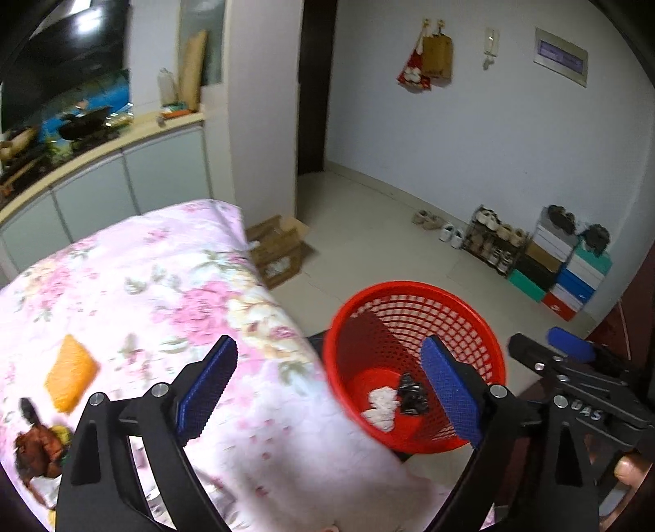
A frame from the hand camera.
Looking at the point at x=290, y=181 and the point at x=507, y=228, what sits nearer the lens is the point at x=290, y=181.
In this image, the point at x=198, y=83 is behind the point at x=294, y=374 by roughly 56.1 cm.
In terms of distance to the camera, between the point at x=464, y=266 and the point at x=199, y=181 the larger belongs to the point at x=464, y=266.
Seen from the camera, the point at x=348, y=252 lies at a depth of 143.0 cm.
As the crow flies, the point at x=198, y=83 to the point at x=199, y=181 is 48.0 cm.
